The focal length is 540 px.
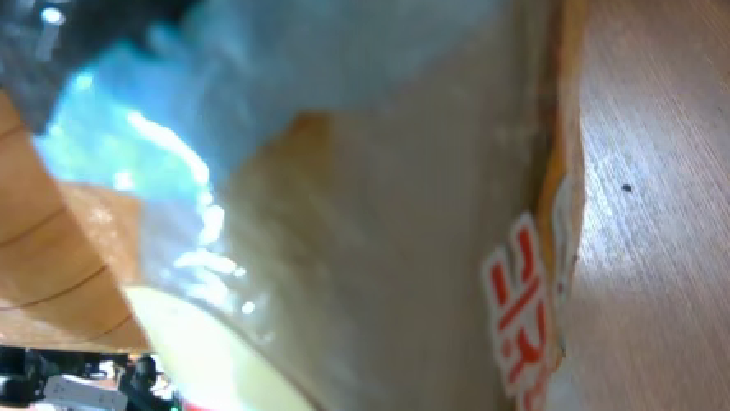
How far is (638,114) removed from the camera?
36.6 cm

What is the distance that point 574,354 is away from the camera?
1.174 ft

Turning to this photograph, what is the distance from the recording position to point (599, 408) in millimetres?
328

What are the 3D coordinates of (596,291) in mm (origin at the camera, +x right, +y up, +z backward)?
(159, -59, -357)

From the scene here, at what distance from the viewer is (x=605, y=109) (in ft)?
1.304

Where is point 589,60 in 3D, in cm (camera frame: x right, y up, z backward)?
(19.1, 12.4, -43.3)

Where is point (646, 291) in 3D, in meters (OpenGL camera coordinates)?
(0.175, -0.054, -0.320)

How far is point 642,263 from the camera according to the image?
0.328 m

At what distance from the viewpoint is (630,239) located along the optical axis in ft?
1.120

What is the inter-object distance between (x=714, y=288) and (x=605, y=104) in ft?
0.566

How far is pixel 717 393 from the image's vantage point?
0.264m

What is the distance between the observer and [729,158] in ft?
0.962

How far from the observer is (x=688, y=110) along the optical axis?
1.078 ft
